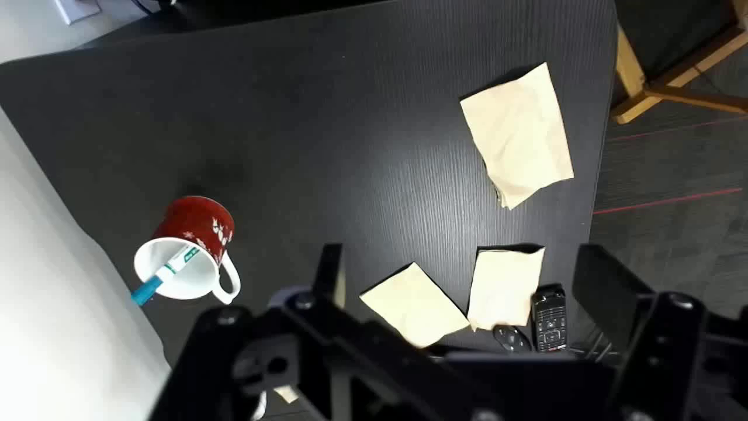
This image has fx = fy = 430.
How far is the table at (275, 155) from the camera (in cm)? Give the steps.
Actual span ≈ 71.3 cm
Endpoints: (25, 143), (598, 172)
Apparent span = √((598 − 25)² + (172 − 143)²) = 574 px
Depth = focal length × actual span ÷ apparent span = 430 × 71.3 ÷ 574 = 53.4 cm
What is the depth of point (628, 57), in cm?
130.1
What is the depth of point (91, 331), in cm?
70.8
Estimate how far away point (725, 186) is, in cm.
162.6
